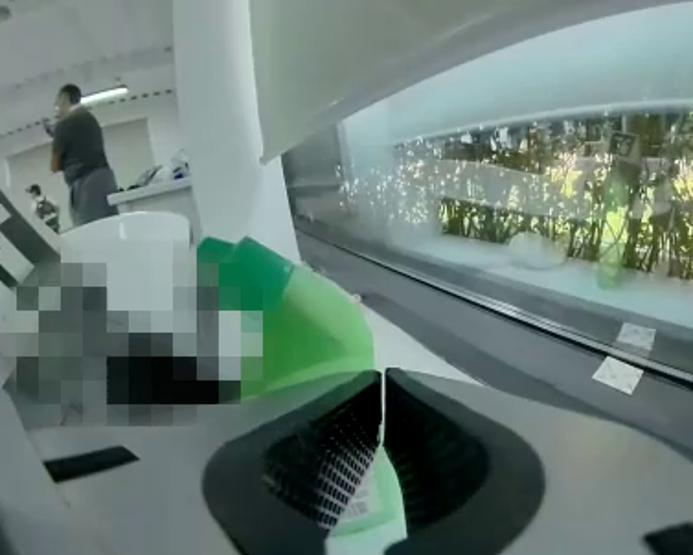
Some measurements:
Depth reading at the spot at (502, 337)?
317 mm.
The spot at (603, 350) — depth?
234 mm.
whether the spot at (545, 414) is farther from the viewer than the spot at (346, 133)
No.
So how far away from us is the spot at (289, 125) in this picture?
422 mm.
How far does the spot at (500, 331) lie from the point of view of this shot?
324 mm.
What's the camera depth reading for the spot at (144, 54)?
3157 mm.
